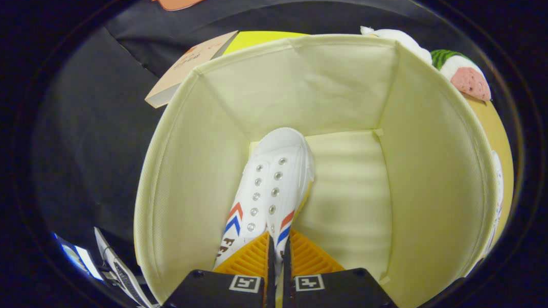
* **camera-to-pixel (255, 133) distance:** 9.0 in
* **measured depth of pixel (149, 218):** 3.4 in
* **point-to-point distance pixel (255, 133)–pixel (325, 112):** 4.0 in
* **pixel (389, 184) camera distance:** 6.8 in
* **pixel (320, 141) camera range:** 8.8 in
* **pixel (388, 66) z distance from camera:** 4.2 in
